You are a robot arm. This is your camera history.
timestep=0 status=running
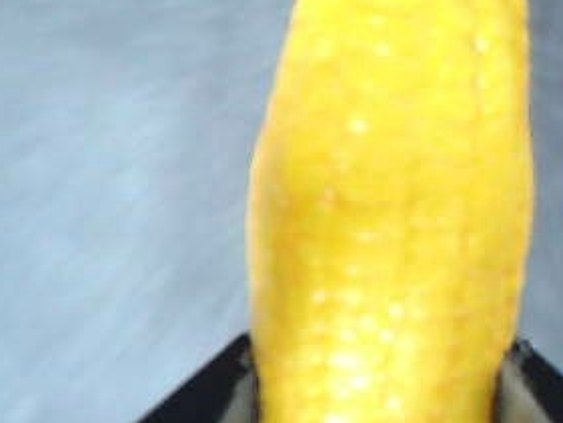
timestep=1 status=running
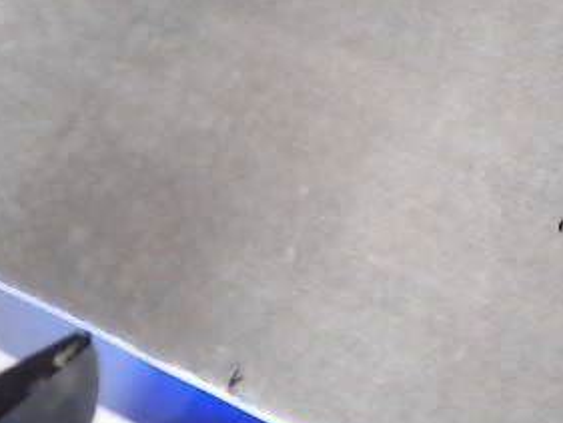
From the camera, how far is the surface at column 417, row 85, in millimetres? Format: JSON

{"value_mm": 438}

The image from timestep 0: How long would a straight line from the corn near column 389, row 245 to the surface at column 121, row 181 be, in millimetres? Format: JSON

{"value_mm": 88}

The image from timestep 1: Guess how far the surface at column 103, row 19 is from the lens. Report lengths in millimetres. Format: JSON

{"value_mm": 502}

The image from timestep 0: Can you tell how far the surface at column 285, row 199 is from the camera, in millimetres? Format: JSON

{"value_mm": 118}

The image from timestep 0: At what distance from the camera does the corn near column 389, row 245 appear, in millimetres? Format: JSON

{"value_mm": 113}

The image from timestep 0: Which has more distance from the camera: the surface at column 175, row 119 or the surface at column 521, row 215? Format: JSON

{"value": "surface at column 175, row 119"}

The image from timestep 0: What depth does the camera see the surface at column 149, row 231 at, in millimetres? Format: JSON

{"value_mm": 190}

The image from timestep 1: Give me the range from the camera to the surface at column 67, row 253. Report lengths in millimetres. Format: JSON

{"value_mm": 458}

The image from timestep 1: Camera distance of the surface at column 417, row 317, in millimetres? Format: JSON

{"value_mm": 398}

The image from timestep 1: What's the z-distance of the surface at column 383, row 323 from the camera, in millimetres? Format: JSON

{"value_mm": 402}

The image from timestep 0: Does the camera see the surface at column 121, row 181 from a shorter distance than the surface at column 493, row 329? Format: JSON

{"value": false}

